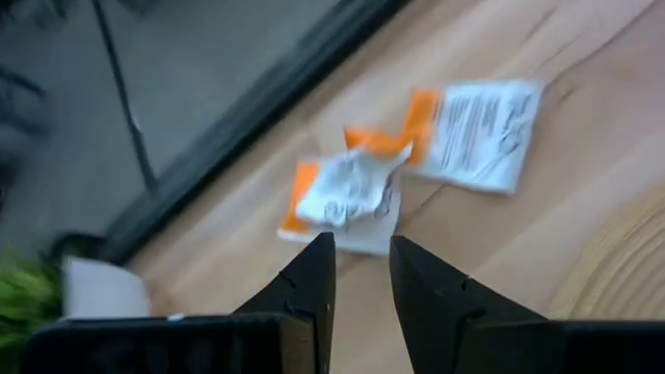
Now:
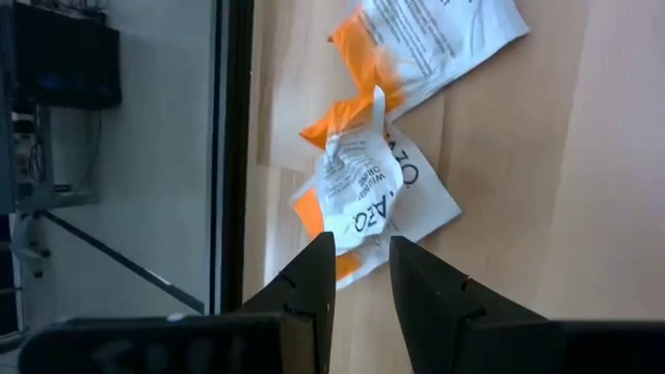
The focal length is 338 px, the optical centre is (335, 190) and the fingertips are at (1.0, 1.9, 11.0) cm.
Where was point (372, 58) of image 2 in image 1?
[423, 126]
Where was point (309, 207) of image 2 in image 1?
[307, 174]
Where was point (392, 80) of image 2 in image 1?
[424, 148]
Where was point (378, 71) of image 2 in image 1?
[421, 136]
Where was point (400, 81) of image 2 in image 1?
[427, 153]
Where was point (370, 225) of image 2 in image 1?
[335, 214]
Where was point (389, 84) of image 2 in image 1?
[420, 148]
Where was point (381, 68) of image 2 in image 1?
[424, 136]
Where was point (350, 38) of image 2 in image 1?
[422, 104]
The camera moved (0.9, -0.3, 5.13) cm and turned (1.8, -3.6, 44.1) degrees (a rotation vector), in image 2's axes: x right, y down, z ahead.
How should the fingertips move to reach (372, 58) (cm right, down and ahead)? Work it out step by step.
Match in image 1: (423, 126)
Lens distortion: small
With the camera's turn undone = (423, 126) rotated by (-1.8, 3.6, -44.1) degrees = (377, 84)
Parallax in y = 84 - 58 = 26 px
Pixels from centre = 84 - 190 = -106 px
Depth = (focal length · move down - pixels from centre · move ahead) / parallax = (338 · (-0.3) - (-106) · 5.13) / 26 = (-101.4 - (-543.78)) / 26 = 442.38 / 26 = 17.0 cm
Right of the camera = (x - centre x) · depth / focal length = (372 - 335) · 17.0 / 338 = 1.9 cm
Down from the camera = (y - centre y) · depth / focal length = (58 - 190) · 17.0 / 338 = -6.6 cm
Offset = (right, down, depth) - fingertips = (1.9, -6.6, 17.0) - (1.0, 1.9, 11.0) = (0.9, -8.5, 6.0) cm
Is that point where the fingertips would close? no
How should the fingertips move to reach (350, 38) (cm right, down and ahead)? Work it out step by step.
Match in image 1: (422, 104)
Lens distortion: small
With the camera's turn undone = (422, 104) rotated by (-1.8, 3.6, -44.1) degrees = (361, 69)
Parallax in y = 69 - 38 = 31 px
Pixels from centre = 69 - 190 = -121 px
Depth = (focal length · move down - pixels from centre · move ahead) / parallax = (338 · (-0.3) - (-121) · 5.13) / 31 = (-101.4 - (-620.73)) / 31 = 519.33 / 31 = 16.8 cm
Right of the camera = (x - centre x) · depth / focal length = (350 - 335) · 16.8 / 338 = 0.7 cm
Down from the camera = (y - centre y) · depth / focal length = (38 - 190) · 16.8 / 338 = -7.6 cm
Offset = (right, down, depth) - fingertips = (0.7, -7.6, 16.8) - (1.0, 1.9, 11.0) = (-0.3, -9.5, 5.8) cm
Is that point where the fingertips would close? no
